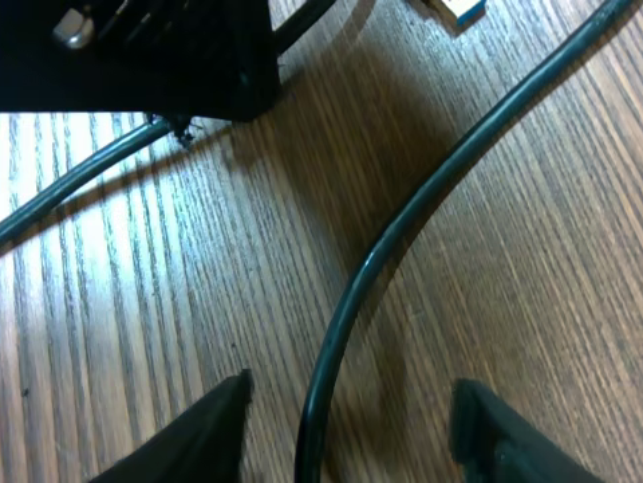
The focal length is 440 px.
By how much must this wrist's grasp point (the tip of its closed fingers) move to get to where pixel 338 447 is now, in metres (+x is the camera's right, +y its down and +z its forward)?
(-0.003, 0.017, 0.014)

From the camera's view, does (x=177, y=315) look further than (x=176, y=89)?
Yes

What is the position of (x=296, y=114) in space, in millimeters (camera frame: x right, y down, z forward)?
(-7, -37, 129)

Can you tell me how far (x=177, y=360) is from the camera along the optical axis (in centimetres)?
12.3

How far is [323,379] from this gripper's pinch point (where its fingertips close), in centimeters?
1.7

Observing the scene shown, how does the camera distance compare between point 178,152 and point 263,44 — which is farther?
point 178,152

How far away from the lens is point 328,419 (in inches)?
4.36

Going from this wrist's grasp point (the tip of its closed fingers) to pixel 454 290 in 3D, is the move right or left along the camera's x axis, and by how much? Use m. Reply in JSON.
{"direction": "right", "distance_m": 0.027}

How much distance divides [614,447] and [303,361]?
78 mm

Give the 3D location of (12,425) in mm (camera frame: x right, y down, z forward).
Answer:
(-87, 52, 129)

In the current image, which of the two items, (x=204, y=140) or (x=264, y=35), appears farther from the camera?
(x=204, y=140)

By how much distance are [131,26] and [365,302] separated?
3.11 inches

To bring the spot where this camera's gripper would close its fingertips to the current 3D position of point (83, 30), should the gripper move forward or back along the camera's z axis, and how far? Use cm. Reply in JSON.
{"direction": "back", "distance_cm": 2.1}

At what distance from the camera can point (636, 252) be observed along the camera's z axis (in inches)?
4.04

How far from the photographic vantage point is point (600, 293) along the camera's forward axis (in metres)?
0.103

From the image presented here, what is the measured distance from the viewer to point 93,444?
0.123 meters

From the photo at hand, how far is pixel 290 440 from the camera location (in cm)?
11.2

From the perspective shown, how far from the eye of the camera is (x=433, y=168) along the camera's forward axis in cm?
11.7

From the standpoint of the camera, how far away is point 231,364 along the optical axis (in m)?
0.119

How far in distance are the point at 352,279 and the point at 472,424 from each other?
0.046 metres

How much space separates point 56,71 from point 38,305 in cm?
8.6

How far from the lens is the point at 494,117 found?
115 mm

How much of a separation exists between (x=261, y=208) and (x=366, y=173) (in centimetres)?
3.1

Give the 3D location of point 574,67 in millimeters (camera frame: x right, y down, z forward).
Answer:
(70, -48, 115)

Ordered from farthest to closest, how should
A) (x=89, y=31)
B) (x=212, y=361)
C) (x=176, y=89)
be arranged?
1. (x=212, y=361)
2. (x=176, y=89)
3. (x=89, y=31)

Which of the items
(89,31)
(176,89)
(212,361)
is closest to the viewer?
(89,31)
